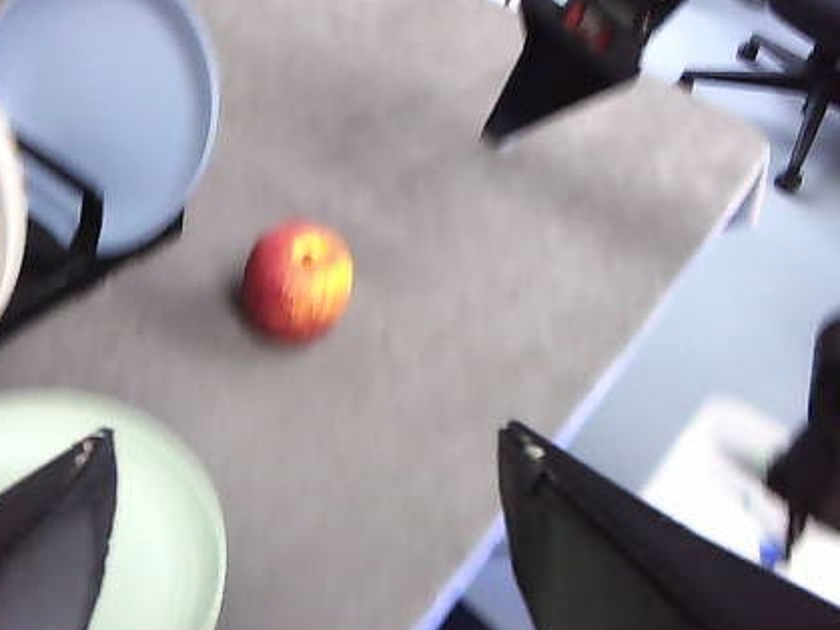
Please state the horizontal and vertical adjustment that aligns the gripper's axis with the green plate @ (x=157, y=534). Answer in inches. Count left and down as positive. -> [3.2, 9.1]
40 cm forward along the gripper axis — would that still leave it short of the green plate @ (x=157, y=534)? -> No.
